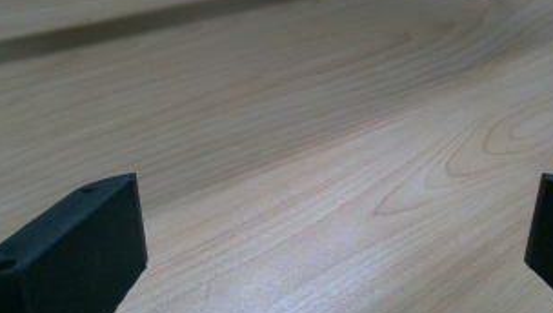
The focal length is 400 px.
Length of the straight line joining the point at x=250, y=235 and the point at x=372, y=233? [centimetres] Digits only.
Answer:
3.6
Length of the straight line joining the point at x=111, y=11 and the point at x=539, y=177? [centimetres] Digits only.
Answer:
25.0
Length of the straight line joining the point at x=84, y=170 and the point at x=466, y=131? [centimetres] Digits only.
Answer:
14.4
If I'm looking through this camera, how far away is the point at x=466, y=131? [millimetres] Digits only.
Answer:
155
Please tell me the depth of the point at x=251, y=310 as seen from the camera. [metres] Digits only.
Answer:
0.098
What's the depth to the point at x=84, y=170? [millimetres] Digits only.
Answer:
140
